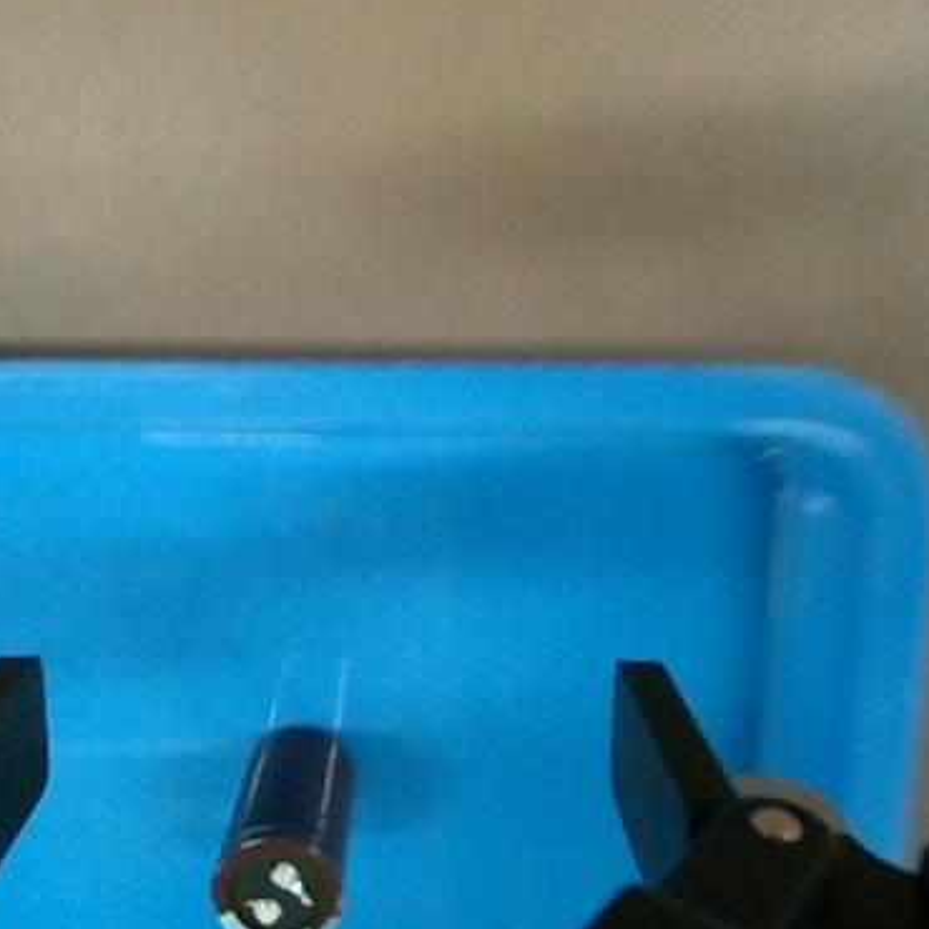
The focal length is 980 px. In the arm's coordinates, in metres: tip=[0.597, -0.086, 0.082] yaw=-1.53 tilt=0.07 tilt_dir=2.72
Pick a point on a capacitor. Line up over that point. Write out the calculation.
Capacitor: pixel (277, 875)
Going straight down, the gripper lands at: (359, 540)
Error right in the image ~ -0.016 m
Error up in the image ~ -0.055 m
Image right, in the arm's axes = (cos(yaw), sin(yaw)) = (cos(-1.53), sin(-1.53)) = (0.041, -0.999)
Image up, in the arm's axes = (-sin(yaw), cos(yaw)) = (0.999, 0.041)
Move = error right * image right + error up * image up = -0.016 * (0.041, -0.999) + (-0.055) * (0.999, 0.041) = (-0.056, 0.014) m
Goal = tip + move = (0.597, -0.086) + (-0.056, 0.014) = (0.541, -0.072) m
Length of the move = sqrt((-0.056)**2 + 0.014**2) = 0.058 m
Lined up before the move (within 0.02 m)? 0.058 >= 0.02, so no
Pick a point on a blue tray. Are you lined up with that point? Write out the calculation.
Blue tray: pixel (408, 556)
Going straight down, the gripper lands at: (359, 540)
Error right in the image ~ 0.012 m
Error up in the image ~ -0.004 m
Image right, in the arm's axes = (cos(yaw), sin(yaw)) = (cos(-1.53), sin(-1.53)) = (0.041, -0.999)
Image up, in the arm's axes = (-sin(yaw), cos(yaw)) = (0.999, 0.041)
Move = error right * image right + error up * image up = 0.012 * (0.041, -0.999) + (-0.004) * (0.999, 0.041) = (-0.004, -0.012) m
Goal = tip + move = (0.597, -0.086) + (-0.004, -0.012) = (0.593, -0.098) m
Length of the move = sqrt((-0.004)**2 + (-0.012)**2) = 0.013 m
Lined up (within 0.02 m)? 0.013 < 0.02, so yes
